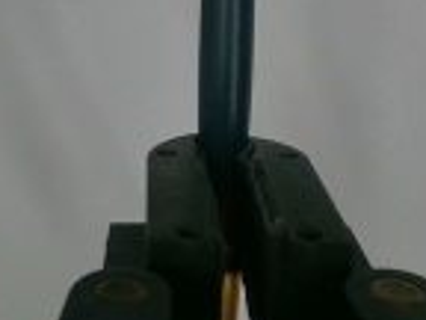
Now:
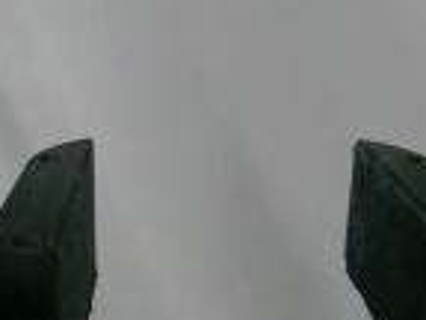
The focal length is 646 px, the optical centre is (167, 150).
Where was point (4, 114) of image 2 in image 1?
out of view
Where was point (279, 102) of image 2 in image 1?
out of view
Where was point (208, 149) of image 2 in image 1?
[279, 39]
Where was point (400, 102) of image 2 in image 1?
out of view
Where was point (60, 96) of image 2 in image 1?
out of view
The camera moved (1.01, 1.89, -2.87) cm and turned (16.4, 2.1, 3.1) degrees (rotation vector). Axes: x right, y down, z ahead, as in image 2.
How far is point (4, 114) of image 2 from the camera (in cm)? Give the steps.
Match in image 1: out of view, so can't triangulate
Depth: about 19.7 cm
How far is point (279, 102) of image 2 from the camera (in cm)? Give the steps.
Match in image 1: out of view, so can't triangulate
Depth: about 20.1 cm
